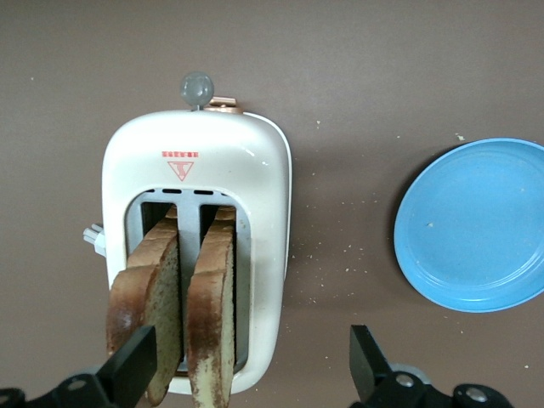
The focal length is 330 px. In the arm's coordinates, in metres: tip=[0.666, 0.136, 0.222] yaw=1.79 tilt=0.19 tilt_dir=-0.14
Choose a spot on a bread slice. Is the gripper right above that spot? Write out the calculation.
Bread slice: at (210, 303)
Going straight down, the gripper lands at: (266, 270)
Gap right in the image: about -0.023 m
Gap up in the image: about 0.010 m (as if seen from straight overhead; perspective puts the point's pixel below the landing spot)
Image right, in the arm's axes = (cos(yaw), sin(yaw)) = (cos(1.79), sin(1.79)) = (-0.217, 0.976)
Image up, in the arm's axes = (-sin(yaw), cos(yaw)) = (-0.976, -0.217)
Move = gap right * image right + gap up * image up = -0.023 * (-0.217, 0.976) + 0.010 * (-0.976, -0.217) = (-0.005, -0.025) m
Target = tip + move = (0.666, 0.136) + (-0.005, -0.025) = (0.661, 0.111) m
Distance to move = sqrt((-0.005)^2 + (-0.025)^2) = 0.025 m
Lined up (within 0.02 m)? 0.025 >= 0.02, so no
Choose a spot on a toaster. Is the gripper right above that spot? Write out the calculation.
Toaster: at (202, 157)
Going straight down, the gripper lands at: (266, 270)
Gap right in the image: about -0.039 m
Gap up in the image: about 0.079 m
Image right, in the arm's axes = (cos(yaw), sin(yaw)) = (cos(1.79), sin(1.79)) = (-0.217, 0.976)
Image up, in the arm's axes = (-sin(yaw), cos(yaw)) = (-0.976, -0.217)
Move = gap right * image right + gap up * image up = -0.039 * (-0.217, 0.976) + 0.079 * (-0.976, -0.217) = (-0.069, -0.055) m
Target = tip + move = (0.666, 0.136) + (-0.069, -0.055) = (0.597, 0.081) m
Distance to move = sqrt((-0.069)^2 + (-0.055)^2) = 0.088 m
Lined up (within 0.02 m)? 0.088 >= 0.02, so no
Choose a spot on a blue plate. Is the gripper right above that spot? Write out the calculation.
Blue plate: at (469, 224)
Going straight down, the gripper lands at: (266, 270)
Gap right in the image: about 0.216 m
Gap up in the image: about -0.017 m (as if seen from straight overhead; perspective puts the point's pixel above the landing spot)
Image right, in the arm's axes = (cos(yaw), sin(yaw)) = (cos(1.79), sin(1.79)) = (-0.217, 0.976)
Image up, in the arm's axes = (-sin(yaw), cos(yaw)) = (-0.976, -0.217)
Move = gap right * image right + gap up * image up = 0.216 * (-0.217, 0.976) + (-0.017) * (-0.976, -0.217) = (-0.030, 0.215) m
Target = tip + move = (0.666, 0.136) + (-0.030, 0.215) = (0.636, 0.351) m
Distance to move = sqrt((-0.030)^2 + 0.215^2) = 0.217 m
Lined up (within 0.02 m)? 0.217 >= 0.02, so no
